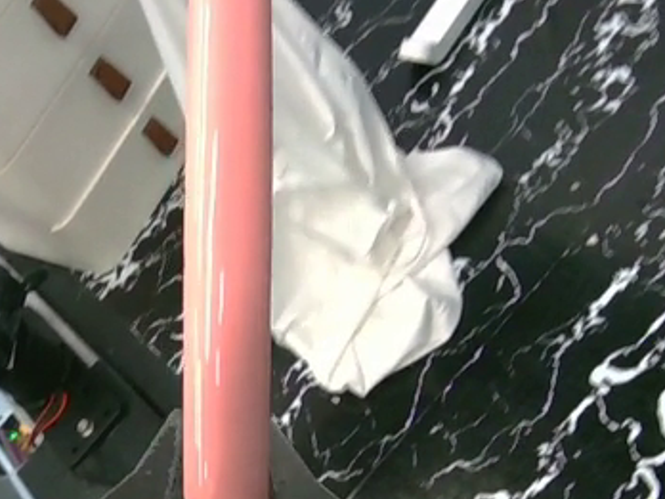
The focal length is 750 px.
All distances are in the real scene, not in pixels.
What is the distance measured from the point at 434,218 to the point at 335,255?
0.077 metres

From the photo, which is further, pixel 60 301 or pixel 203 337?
pixel 60 301

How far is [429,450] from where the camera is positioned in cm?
48.8

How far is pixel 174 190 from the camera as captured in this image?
73.7cm

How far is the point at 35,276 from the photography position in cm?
72.7

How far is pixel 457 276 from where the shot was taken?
0.557 metres

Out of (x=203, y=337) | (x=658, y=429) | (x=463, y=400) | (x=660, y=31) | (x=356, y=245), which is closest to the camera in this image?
(x=203, y=337)

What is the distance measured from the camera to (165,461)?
110 millimetres

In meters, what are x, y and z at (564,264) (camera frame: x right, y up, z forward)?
(0.155, -0.012, 0.530)

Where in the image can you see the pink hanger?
(228, 159)

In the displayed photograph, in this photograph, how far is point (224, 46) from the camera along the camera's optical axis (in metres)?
0.099

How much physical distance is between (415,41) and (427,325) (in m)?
0.276

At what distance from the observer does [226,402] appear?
0.090 metres

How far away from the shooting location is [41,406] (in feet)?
2.047

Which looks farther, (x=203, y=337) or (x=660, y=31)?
(x=660, y=31)

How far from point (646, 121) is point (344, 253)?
0.757 feet

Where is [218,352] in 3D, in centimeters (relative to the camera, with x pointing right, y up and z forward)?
(-1.4, -1.3, 9.1)

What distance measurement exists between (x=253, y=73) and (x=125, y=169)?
62.4 cm
